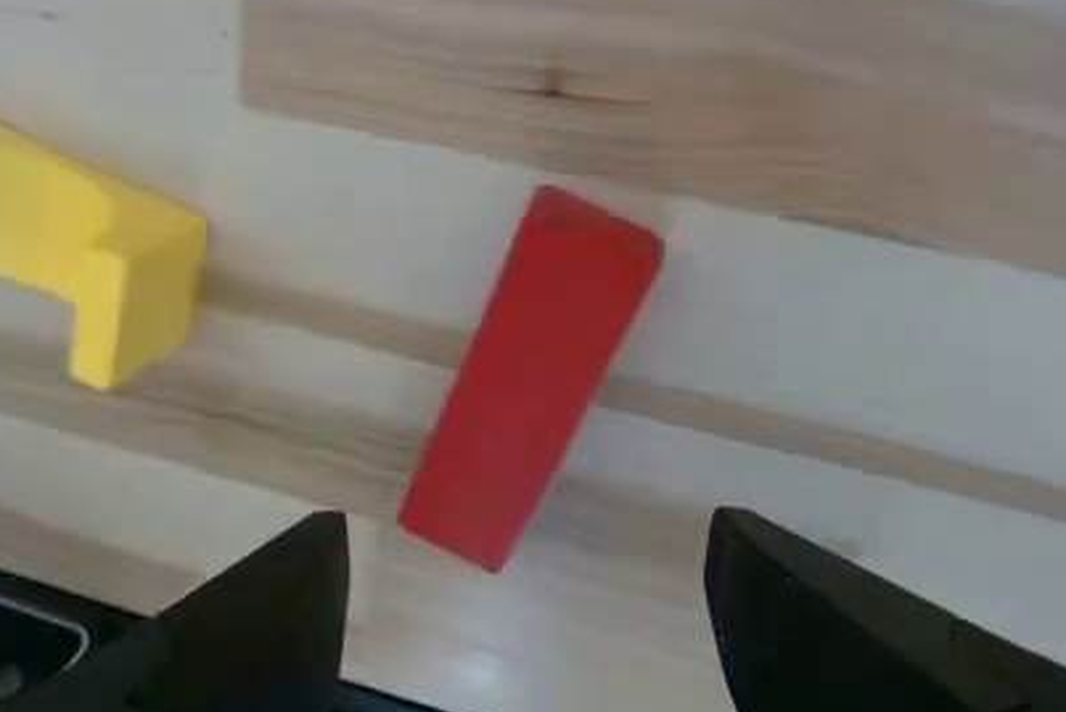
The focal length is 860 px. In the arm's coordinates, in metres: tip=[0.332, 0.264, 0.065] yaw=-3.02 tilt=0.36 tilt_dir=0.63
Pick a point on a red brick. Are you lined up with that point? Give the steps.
Red brick: pixel (533, 371)
Spot straight below the gripper: (605, 359)
Gap right in the picture ≈ -0.013 m
Gap up in the picture ≈ -0.005 m
Picture right, in the arm's axes = (cos(yaw), sin(yaw)) = (cos(-3.02), sin(-3.02)) = (-0.993, -0.121)
Picture up, in the arm's axes = (-sin(yaw), cos(yaw)) = (0.121, -0.993)
Move = gap right · picture right + gap up · picture up = -0.013 · (-0.993, -0.121) + (-0.005) · (0.121, -0.993) = (0.012, 0.007) m
Target = tip + move = (0.332, 0.264) + (0.012, 0.007) = (0.344, 0.271) m
Length of the move = √(0.012² + 0.007²) = 0.014 m
Lined up (within 0.02 m)? 0.014 < 0.02, so yes
